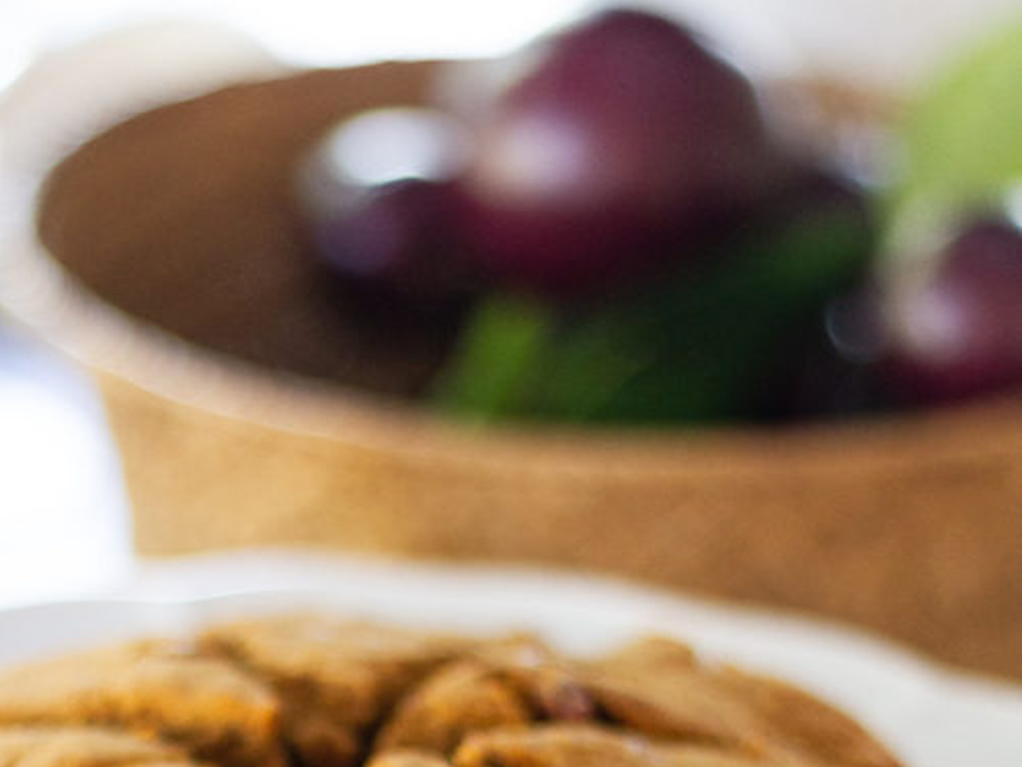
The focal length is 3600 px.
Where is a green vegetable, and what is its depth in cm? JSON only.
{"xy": [661, 335], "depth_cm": 77.0}
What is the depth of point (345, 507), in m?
0.74
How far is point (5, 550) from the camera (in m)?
1.00
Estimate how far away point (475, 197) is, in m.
0.79
